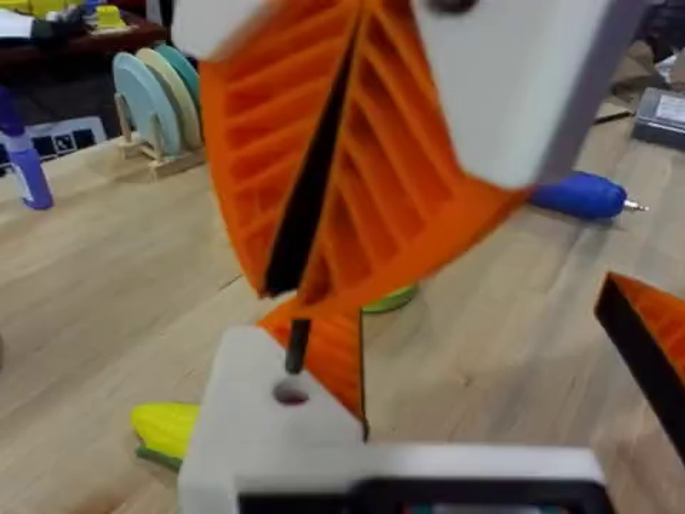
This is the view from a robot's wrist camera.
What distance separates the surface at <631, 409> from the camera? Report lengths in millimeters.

357

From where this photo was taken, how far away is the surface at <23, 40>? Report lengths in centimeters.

128.9

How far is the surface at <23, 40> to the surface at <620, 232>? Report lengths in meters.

1.391

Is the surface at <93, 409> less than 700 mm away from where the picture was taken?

Yes.

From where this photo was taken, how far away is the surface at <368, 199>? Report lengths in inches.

4.9

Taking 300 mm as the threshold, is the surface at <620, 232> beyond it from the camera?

Yes.

